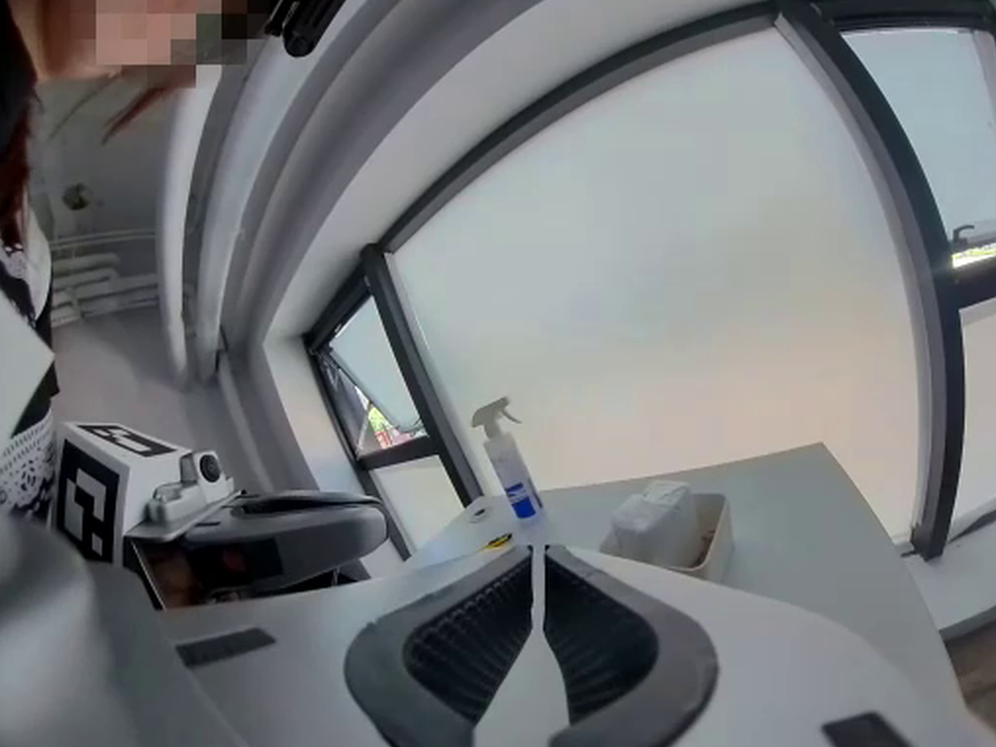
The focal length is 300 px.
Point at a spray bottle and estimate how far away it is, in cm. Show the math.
Pixel: (502, 448)
Edges: (488, 406), (537, 511)
Apparent size = √((537 − 488)² + (511 − 406)²) = 116 px
Real size ≈ 22.6 cm
Distance from the camera = focal length × real size / apparent size = 300 × 22.6 / 116 = 58.4 cm
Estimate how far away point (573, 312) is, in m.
0.870
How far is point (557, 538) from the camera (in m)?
0.476
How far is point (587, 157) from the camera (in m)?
0.699
